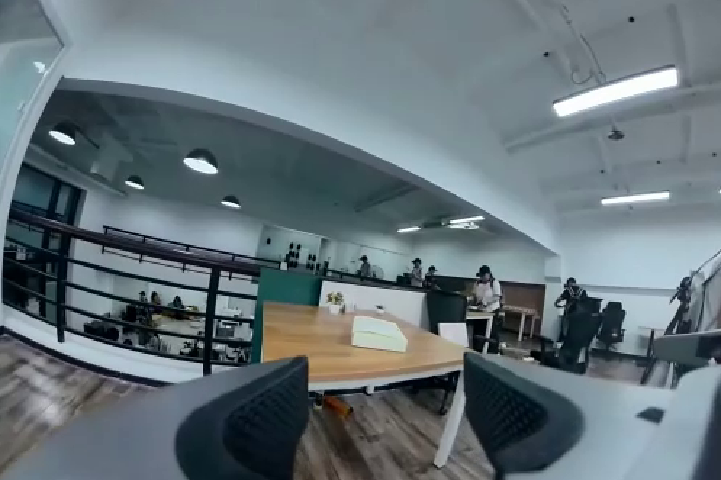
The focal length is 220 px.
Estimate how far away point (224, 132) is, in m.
3.78
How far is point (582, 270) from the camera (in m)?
3.91
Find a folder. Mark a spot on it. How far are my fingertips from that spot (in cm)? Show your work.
Where the fingertips would meet: at (402, 351), depth ≈ 11.0 cm
Folder: at (379, 335), depth ≈ 90.9 cm
Ahead = object depth - fingertip depth = 90.9 - 11.0 = 79.9 cm
Right of the fingertips ≈ -4.1 cm
Down from the fingertips ≈ 31.4 cm
Straight-line distance = √(ahead² + right² + down²) = √(79.9² + (-4.1)² + 31.4²) = 85.9 cm
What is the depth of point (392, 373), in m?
0.73
